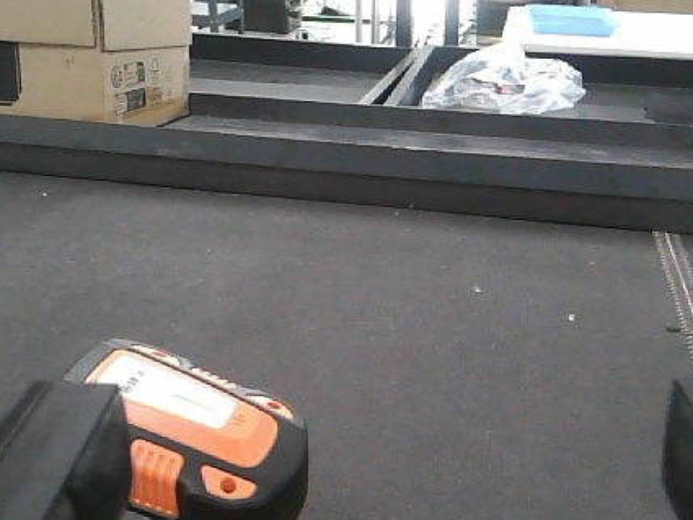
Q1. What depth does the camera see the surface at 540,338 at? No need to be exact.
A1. Around 70 cm

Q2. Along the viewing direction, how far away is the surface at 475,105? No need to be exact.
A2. Around 153 cm

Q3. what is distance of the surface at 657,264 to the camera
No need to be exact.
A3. Around 82 cm

